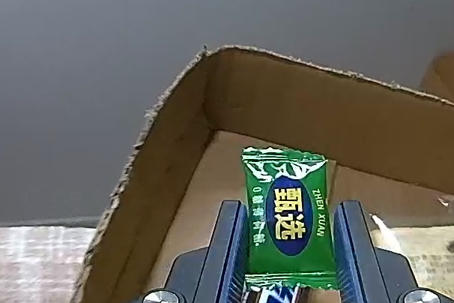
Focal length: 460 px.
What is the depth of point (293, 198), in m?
0.125
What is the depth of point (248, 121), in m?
0.272
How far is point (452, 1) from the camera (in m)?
0.765
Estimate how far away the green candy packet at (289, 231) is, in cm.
13.1
